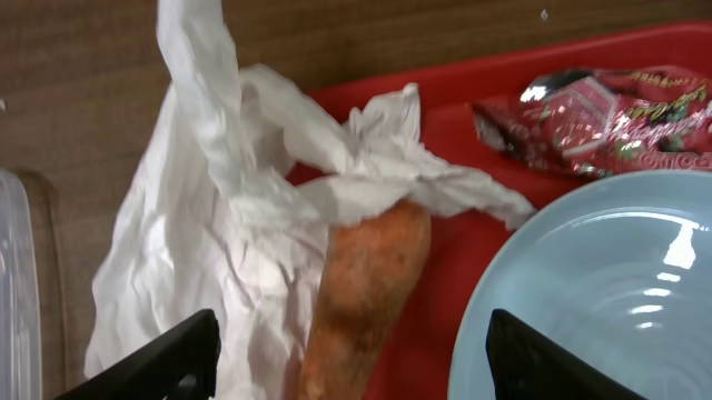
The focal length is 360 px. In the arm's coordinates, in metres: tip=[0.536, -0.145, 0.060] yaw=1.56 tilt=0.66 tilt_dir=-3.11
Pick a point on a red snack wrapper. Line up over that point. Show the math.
Red snack wrapper: pixel (599, 122)
Spot straight below the gripper: (356, 315)
Offset right in the picture ≈ 0.107 m
Offset up in the picture ≈ 0.080 m
Picture right, in the arm's axes = (cos(yaw), sin(yaw)) = (cos(1.56), sin(1.56)) = (0.011, 1.000)
Picture up, in the arm's axes = (-sin(yaw), cos(yaw)) = (-1.000, 0.011)
Move = offset right * picture right + offset up * picture up = 0.107 * (0.011, 1.000) + 0.080 * (-1.000, 0.011) = (-0.079, 0.108) m
Goal = tip + move = (0.536, -0.145) + (-0.079, 0.108) = (0.457, -0.037) m
Distance to move = sqrt((-0.079)^2 + 0.108^2) = 0.134 m
Lined up to begin with (within 0.02 m)? 0.134 >= 0.02, so no
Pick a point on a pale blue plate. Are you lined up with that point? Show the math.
Pale blue plate: pixel (599, 273)
Spot straight below the gripper: (356, 315)
Offset right in the picture ≈ 0.105 m
Offset up in the picture ≈ 0.015 m
Picture right, in the arm's axes = (cos(yaw), sin(yaw)) = (cos(1.56), sin(1.56)) = (0.011, 1.000)
Picture up, in the arm's axes = (-sin(yaw), cos(yaw)) = (-1.000, 0.011)
Move = offset right * picture right + offset up * picture up = 0.105 * (0.011, 1.000) + 0.015 * (-1.000, 0.011) = (-0.014, 0.105) m
Goal = tip + move = (0.536, -0.145) + (-0.014, 0.105) = (0.522, -0.040) m
Distance to move = sqrt((-0.014)^2 + 0.105^2) = 0.106 m
Lined up (within 0.02 m)? 0.106 >= 0.02, so no
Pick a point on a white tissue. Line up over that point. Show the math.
White tissue: pixel (218, 245)
Spot straight below the gripper: (356, 315)
Offset right in the picture ≈ -0.054 m
Offset up in the picture ≈ 0.024 m
Picture right, in the arm's axes = (cos(yaw), sin(yaw)) = (cos(1.56), sin(1.56)) = (0.011, 1.000)
Picture up, in the arm's axes = (-sin(yaw), cos(yaw)) = (-1.000, 0.011)
Move = offset right * picture right + offset up * picture up = -0.054 * (0.011, 1.000) + 0.024 * (-1.000, 0.011) = (-0.025, -0.054) m
Goal = tip + move = (0.536, -0.145) + (-0.025, -0.054) = (0.511, -0.199) m
Distance to move = sqrt((-0.025)^2 + (-0.054)^2) = 0.060 m
Lined up to begin with (within 0.02 m)? 0.060 >= 0.02, so no
